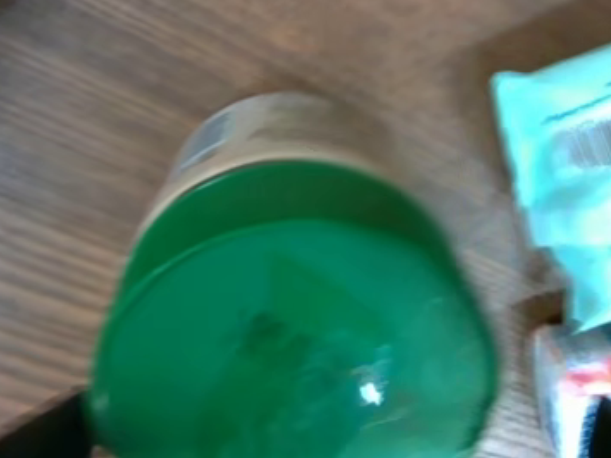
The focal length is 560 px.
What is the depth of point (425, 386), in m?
0.080
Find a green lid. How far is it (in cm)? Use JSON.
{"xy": [298, 374], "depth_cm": 7.7}
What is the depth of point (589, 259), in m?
0.154
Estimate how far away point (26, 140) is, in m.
0.147
